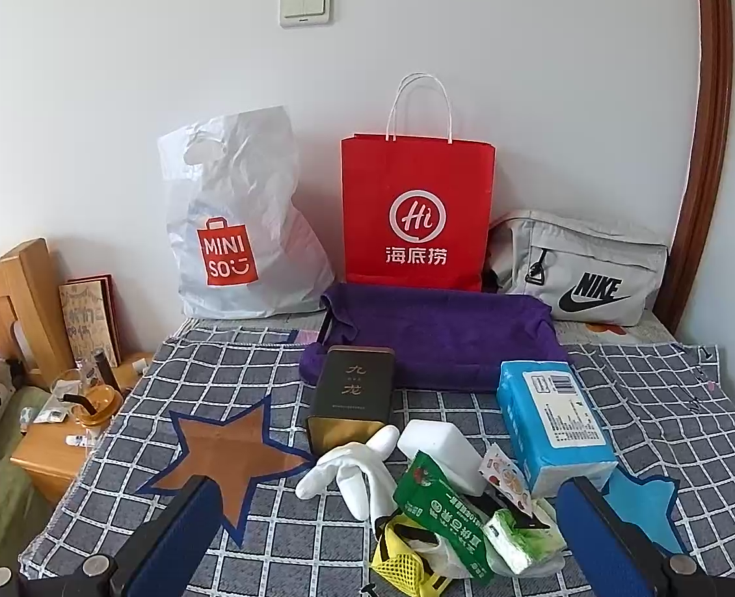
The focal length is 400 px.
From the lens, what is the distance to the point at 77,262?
2.514ft

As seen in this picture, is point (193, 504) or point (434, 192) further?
point (434, 192)

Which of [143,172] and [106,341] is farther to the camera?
[106,341]

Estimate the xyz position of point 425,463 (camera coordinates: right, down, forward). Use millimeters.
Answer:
(45, 128, 291)

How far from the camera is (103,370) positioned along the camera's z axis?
68.5 centimetres

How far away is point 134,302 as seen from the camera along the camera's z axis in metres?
0.81

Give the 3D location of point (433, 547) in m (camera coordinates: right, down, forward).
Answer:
(0.049, 0.188, 0.259)

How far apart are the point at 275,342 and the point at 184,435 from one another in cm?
20.5

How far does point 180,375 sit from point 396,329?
32.0 cm

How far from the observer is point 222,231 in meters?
0.53

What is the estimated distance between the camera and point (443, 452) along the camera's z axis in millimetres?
295

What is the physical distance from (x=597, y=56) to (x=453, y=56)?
28.2cm

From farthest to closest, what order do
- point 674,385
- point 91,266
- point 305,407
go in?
point 91,266
point 674,385
point 305,407

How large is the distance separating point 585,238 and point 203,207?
1.961 feet

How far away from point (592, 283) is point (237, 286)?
22.52 inches

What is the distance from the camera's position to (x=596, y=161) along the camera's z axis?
0.66 metres

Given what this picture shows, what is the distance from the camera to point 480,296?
0.64 metres

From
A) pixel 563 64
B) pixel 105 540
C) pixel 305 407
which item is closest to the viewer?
pixel 105 540

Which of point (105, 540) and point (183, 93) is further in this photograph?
point (183, 93)

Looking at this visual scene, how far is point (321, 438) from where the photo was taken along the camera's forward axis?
1.220 ft

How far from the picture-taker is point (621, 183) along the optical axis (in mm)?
669

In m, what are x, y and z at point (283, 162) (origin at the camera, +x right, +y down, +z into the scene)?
(-0.115, -0.188, 0.519)

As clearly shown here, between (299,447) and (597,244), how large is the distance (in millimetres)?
569
